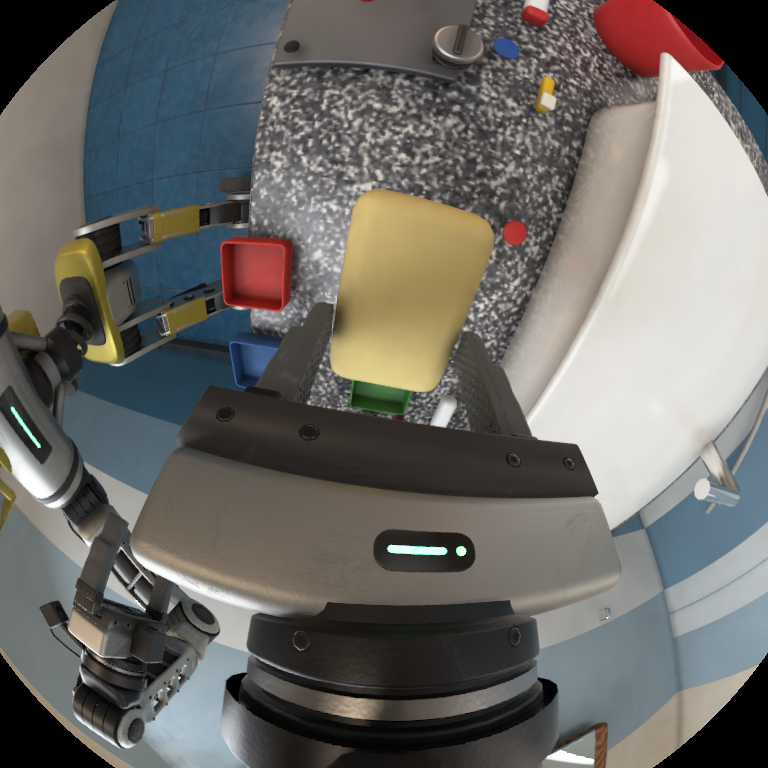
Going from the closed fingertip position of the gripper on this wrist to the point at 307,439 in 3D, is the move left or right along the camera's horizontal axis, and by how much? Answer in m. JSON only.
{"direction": "left", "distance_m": 0.024}

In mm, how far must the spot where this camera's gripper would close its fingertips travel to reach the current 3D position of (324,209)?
196

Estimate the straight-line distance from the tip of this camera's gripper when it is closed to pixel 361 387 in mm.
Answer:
254

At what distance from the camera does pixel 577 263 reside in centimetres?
21.0

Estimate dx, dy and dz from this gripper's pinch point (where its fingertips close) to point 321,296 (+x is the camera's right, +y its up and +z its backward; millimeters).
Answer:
(-80, 75, -166)

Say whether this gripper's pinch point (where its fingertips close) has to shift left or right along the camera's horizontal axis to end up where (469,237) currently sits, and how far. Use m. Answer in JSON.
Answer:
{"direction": "right", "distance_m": 0.031}

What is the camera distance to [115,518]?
5.66 inches

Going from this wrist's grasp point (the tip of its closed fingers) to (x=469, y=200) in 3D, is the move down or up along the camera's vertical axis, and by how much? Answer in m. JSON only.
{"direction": "up", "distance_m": 0.160}

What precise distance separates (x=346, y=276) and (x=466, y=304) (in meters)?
0.060

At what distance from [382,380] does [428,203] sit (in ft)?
0.325

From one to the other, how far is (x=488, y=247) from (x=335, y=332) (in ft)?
0.295

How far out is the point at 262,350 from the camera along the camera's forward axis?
364 mm

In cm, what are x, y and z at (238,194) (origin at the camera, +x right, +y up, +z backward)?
(-35.5, 46.3, -51.7)

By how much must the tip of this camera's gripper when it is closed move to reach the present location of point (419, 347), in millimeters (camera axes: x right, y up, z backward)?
(12, -9, 2)

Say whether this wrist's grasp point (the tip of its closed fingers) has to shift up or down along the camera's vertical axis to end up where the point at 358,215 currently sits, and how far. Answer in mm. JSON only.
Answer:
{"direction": "up", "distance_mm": 46}

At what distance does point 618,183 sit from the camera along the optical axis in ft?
0.455

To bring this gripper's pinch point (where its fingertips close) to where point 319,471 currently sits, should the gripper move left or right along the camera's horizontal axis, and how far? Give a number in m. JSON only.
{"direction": "left", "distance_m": 0.020}

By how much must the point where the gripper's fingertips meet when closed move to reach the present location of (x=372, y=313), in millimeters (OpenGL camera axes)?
(-13, 7, 14)

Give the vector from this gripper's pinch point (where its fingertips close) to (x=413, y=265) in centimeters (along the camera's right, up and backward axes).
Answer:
(0.6, 2.6, 3.0)

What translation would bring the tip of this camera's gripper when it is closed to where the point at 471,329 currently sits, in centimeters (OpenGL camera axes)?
(10.2, 4.0, -18.6)
